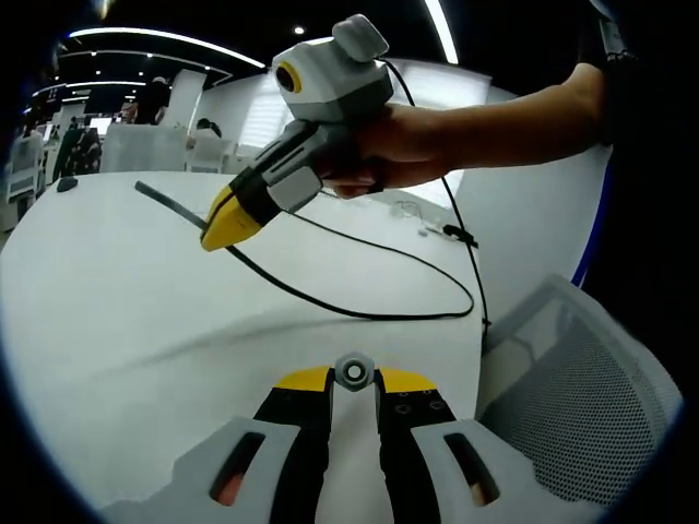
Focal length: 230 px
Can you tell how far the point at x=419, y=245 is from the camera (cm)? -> 84.0 centimetres
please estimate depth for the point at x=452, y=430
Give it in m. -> 0.052 metres
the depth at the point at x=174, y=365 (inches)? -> 4.8 inches
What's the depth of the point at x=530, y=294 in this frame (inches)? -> 12.0 inches
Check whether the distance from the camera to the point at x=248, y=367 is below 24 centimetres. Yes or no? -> yes
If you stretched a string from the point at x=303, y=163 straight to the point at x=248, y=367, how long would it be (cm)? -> 15.4 centimetres
